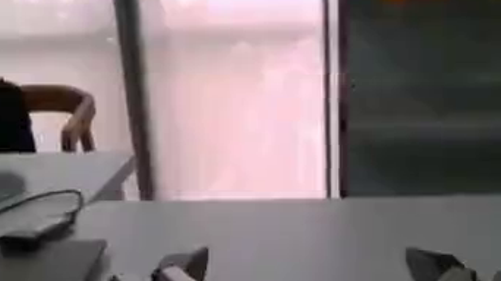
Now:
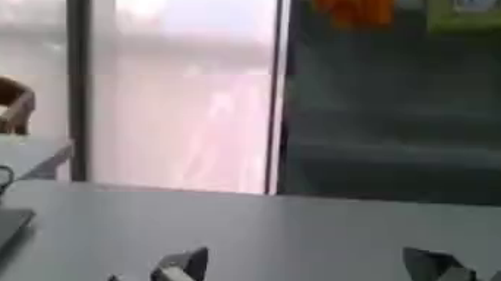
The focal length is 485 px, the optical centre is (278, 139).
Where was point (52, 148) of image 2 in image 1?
[116, 163]
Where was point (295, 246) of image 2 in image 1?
[370, 261]
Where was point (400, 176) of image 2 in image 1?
[467, 147]
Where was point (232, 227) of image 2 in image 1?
[302, 242]
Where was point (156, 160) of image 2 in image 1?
[216, 150]
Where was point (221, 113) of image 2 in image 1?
[276, 97]
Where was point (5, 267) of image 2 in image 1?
out of view
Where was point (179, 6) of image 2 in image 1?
out of view
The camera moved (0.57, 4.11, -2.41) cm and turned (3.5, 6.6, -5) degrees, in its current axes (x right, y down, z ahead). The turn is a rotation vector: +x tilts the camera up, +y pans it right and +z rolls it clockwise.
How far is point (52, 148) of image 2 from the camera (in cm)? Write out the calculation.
In image 1: (116, 163)
Lens distortion: small
With the camera's turn undone = (116, 163) rotated by (-3.5, -6.6, 5) degrees = (47, 177)
Parallax in y = 177 - 148 = 29 px
Pixels from centre = 177 - 139 = 38 px
Depth = (focal length * move down - pixels from centre * move ahead) / parallax = (485 * 4.11 - 38 * (-2.41)) / 29 = (1993.35 - (-91.58)) / 29 = 2084.93 / 29 = 71.9 cm
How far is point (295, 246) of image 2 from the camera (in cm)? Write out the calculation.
In image 1: (370, 261)
Lens distortion: small
With the camera's turn undone = (370, 261) rotated by (-3.5, -6.6, 5) degrees = (302, 296)
Parallax in y = 296 - 246 = 50 px
Pixels from centre = 296 - 139 = 157 px
Depth = (focal length * move down - pixels from centre * move ahead) / parallax = (485 * 4.11 - 157 * (-2.41)) / 50 = (1993.35 - (-378.37)) / 50 = 2371.72 / 50 = 47.4 cm
